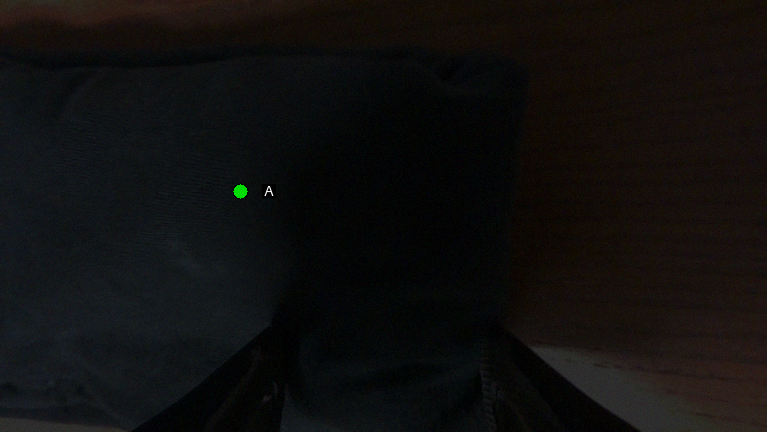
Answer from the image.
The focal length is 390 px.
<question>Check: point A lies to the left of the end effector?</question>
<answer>yep</answer>
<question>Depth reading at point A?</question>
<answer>about 9.0 cm</answer>
